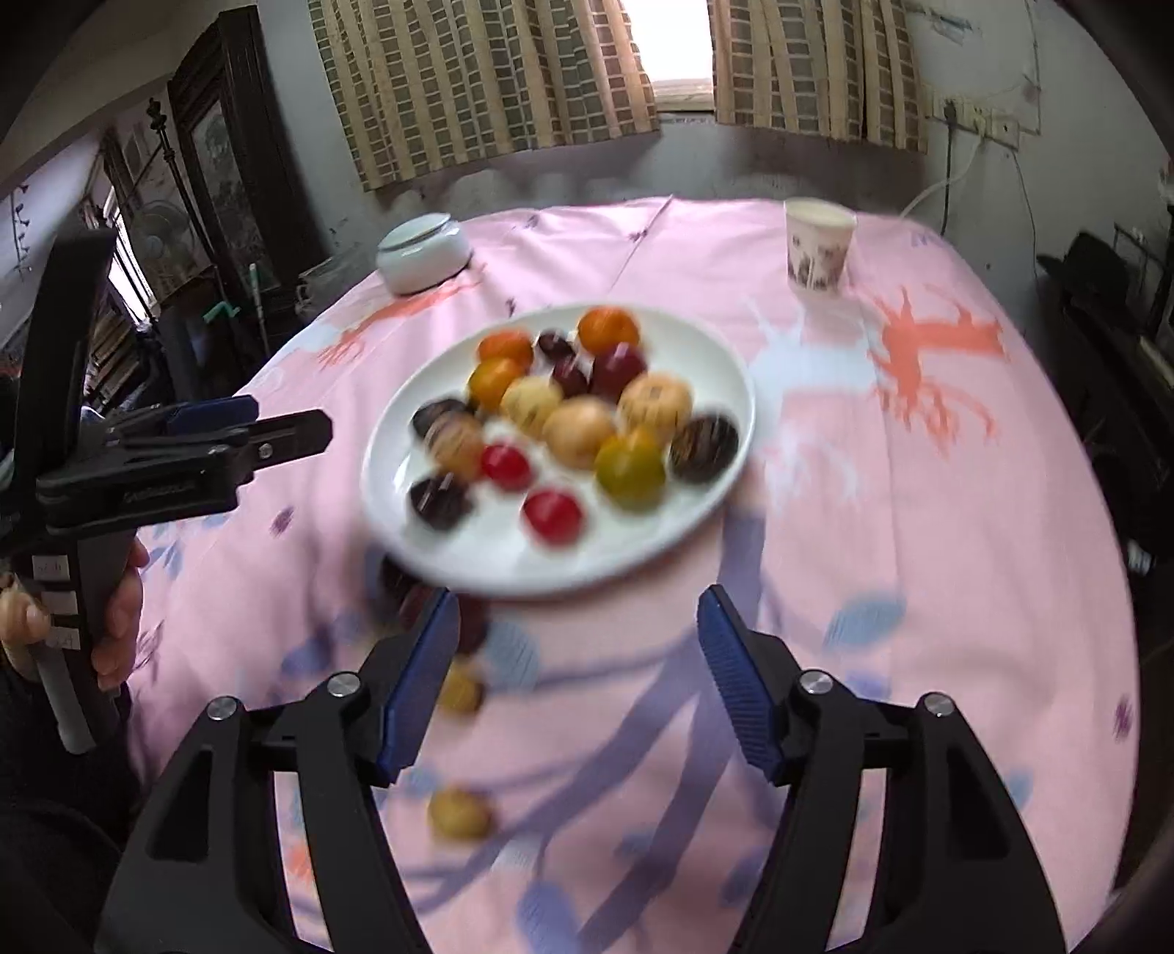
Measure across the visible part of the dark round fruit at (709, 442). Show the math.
Real span ≈ 4.3 cm
Edge pixels: (676, 476), (732, 421)
Apparent span = sqrt((732 - 676)^2 + (476 - 421)^2) = 78 px
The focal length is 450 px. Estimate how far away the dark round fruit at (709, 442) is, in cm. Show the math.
Distance = focal length * real span / apparent span = 450 * 4.3 / 78 = 24.8 cm
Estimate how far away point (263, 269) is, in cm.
127.6
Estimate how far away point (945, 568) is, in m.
0.176
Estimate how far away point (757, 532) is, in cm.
22.6
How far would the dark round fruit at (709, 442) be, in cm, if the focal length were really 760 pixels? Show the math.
Distance = focal length * real span / apparent span = 760 * 4.3 / 78 = 41.9 cm
